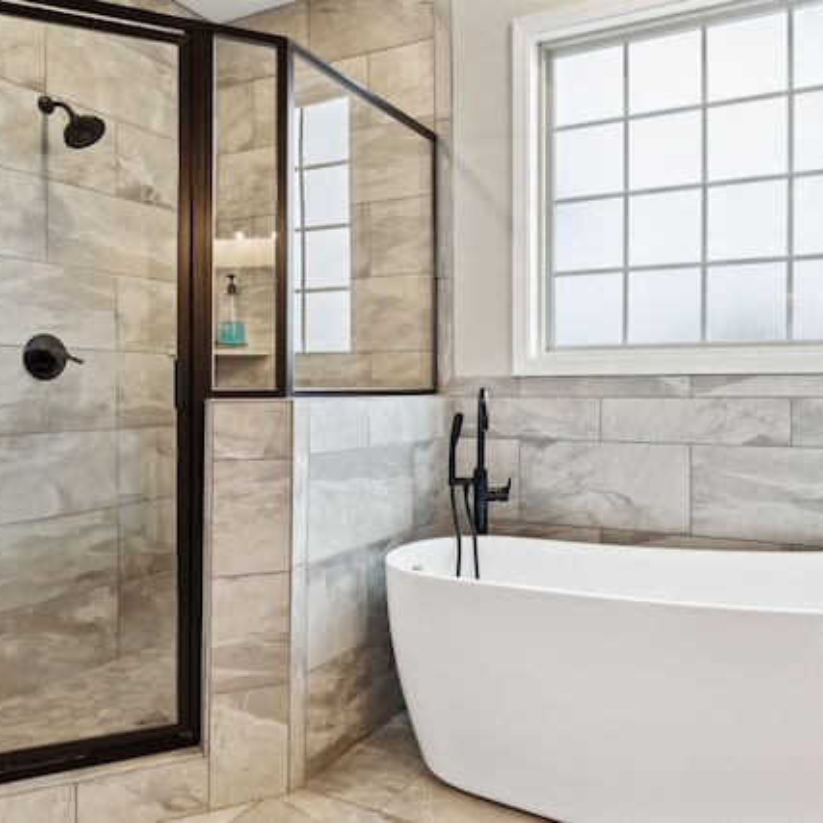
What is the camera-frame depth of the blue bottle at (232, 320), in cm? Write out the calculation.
Edge pixels: (231, 274), (231, 348)
Physical size across the line of sight ≈ 19.8 cm
Apparent size = 348 − 274 = 74 px
Focal length ≈ 710 px
Depth = focal length × physical size ÷ apparent size = 710 × 19.8 ÷ 74 = 190.0 cm
